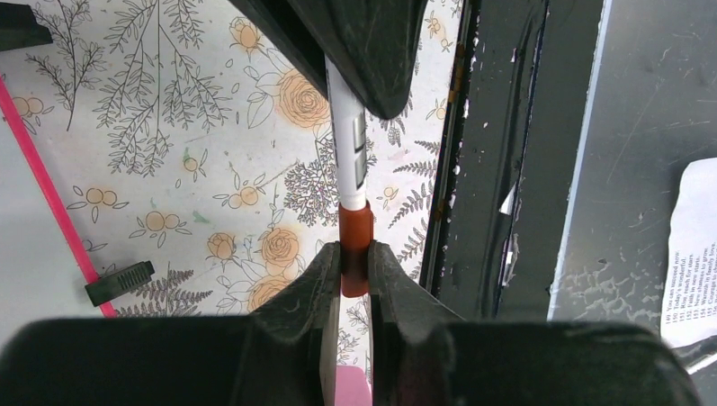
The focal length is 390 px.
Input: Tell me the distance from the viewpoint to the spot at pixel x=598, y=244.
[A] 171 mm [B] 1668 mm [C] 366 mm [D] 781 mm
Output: C
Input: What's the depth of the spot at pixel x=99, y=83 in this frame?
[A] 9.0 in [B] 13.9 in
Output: A
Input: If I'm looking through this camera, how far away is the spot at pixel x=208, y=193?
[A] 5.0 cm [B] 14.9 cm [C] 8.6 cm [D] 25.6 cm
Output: D
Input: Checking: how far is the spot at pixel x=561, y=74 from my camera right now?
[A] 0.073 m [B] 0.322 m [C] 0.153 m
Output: B
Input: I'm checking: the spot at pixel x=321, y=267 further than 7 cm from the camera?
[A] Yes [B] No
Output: A
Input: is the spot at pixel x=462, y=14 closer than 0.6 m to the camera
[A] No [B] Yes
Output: B
